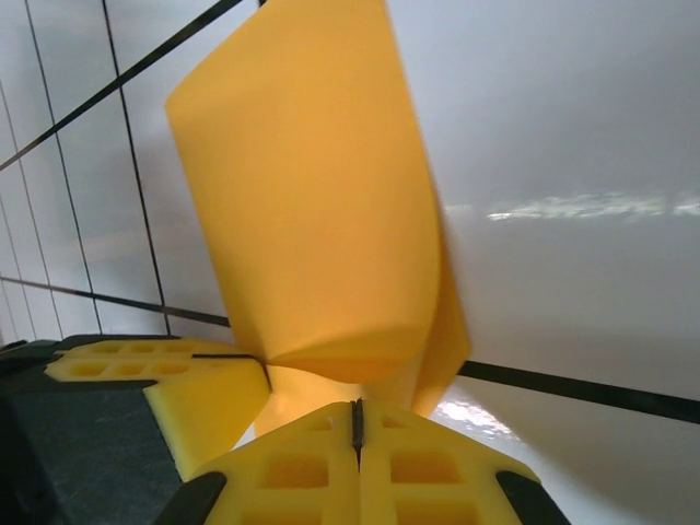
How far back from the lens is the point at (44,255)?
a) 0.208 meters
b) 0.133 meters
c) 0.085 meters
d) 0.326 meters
d
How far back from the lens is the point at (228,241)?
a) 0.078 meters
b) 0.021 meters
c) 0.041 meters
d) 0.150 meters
d
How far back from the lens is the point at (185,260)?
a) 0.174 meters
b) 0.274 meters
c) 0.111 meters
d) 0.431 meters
a
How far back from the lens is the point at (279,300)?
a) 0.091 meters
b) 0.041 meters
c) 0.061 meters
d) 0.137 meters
d
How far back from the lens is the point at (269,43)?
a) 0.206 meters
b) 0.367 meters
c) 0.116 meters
c
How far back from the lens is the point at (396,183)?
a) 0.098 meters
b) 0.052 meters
a
